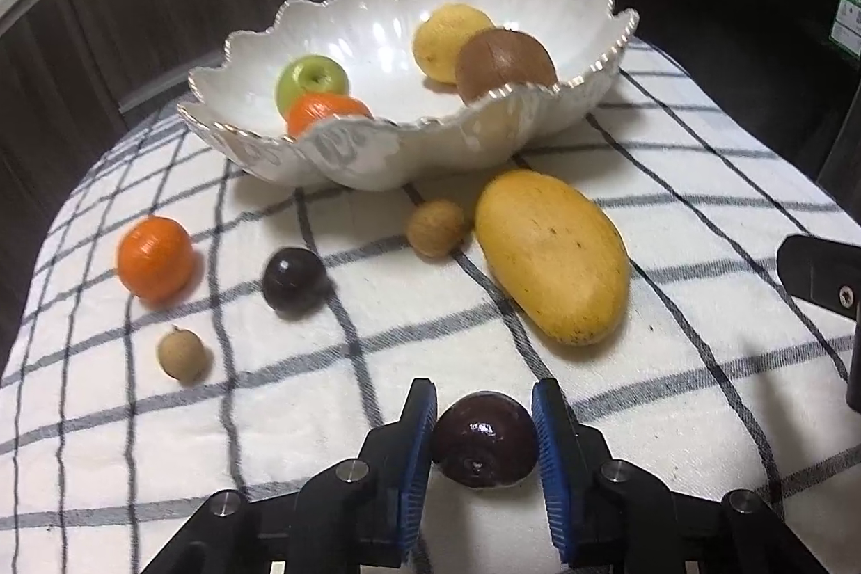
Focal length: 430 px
Q: If I drag the brown kiwi straight toward the green apple, which way does it move in the image, right or left?
A: right B: left
A: B
Q: Of the two ends of the x-interval covering the brown kiwi and the dark purple fruit near (293, 282), which, left or right, is set by the brown kiwi?
A: left B: right
A: B
Q: In top-left-origin pixel coordinates, would checking whether the y of the mango is below the y of the green apple numerically return true?
A: no B: yes
A: A
Q: For someone facing the camera, would it be right to tell them the dark purple fruit near (293, 282) is on their right compared to the mango?
A: yes B: no
A: A
Q: If I crop a thin strip at a time from the left side, which of the mango or the green apple stays in the picture longer?
A: the mango B: the green apple
A: A
Q: If pixel rows were numbered from the bottom of the photo upward, which of the dark purple fruit near (293, 282) or the green apple would sit on a lower-numbered row?
A: the dark purple fruit B: the green apple
A: A
